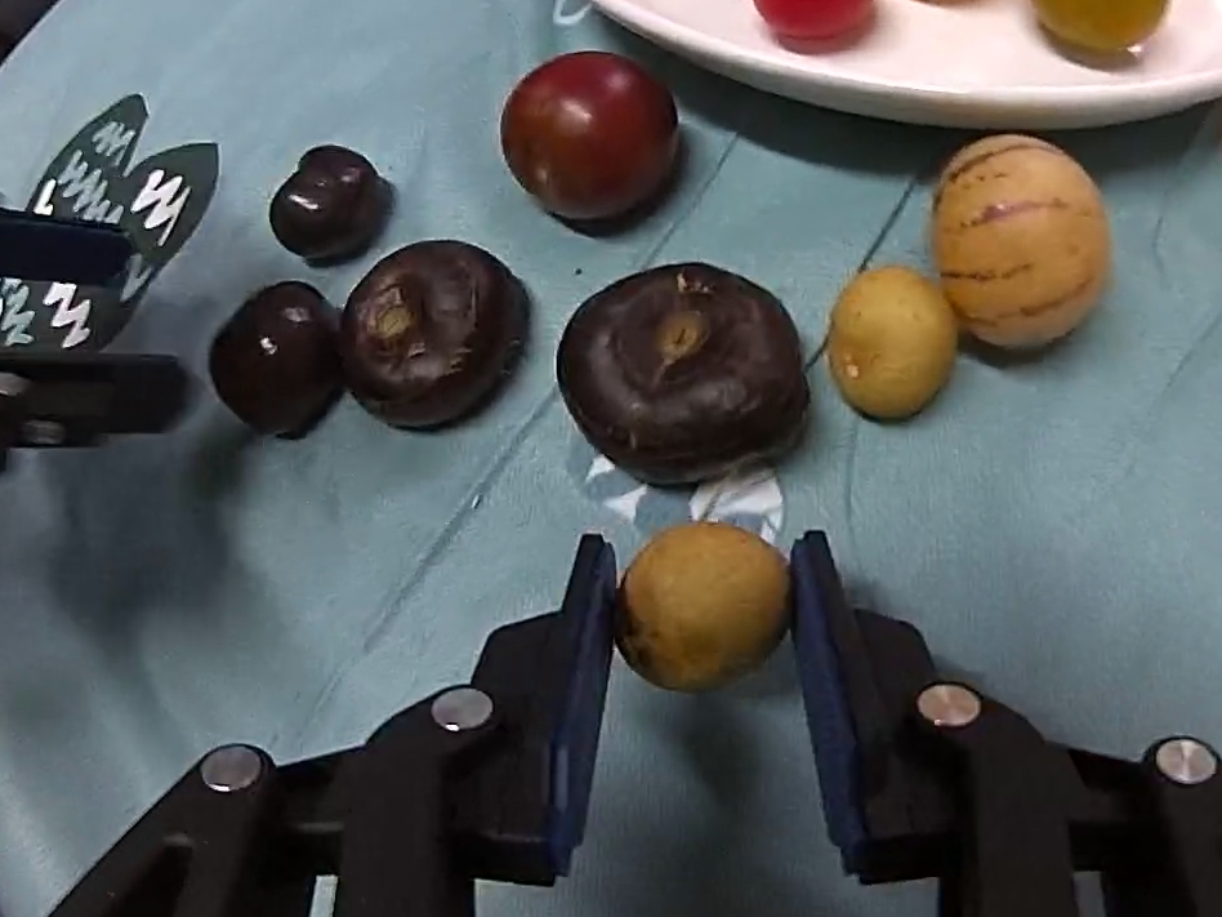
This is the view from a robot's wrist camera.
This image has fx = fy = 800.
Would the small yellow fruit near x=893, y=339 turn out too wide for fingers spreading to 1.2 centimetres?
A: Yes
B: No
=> A
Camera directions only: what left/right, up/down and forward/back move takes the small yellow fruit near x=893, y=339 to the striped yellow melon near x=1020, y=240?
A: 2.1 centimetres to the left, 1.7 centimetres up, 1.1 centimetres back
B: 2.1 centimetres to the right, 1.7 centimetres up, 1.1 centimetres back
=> B
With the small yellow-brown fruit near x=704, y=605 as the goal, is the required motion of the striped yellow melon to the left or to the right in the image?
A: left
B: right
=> A
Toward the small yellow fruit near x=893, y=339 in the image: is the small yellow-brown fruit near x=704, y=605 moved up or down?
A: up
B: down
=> A
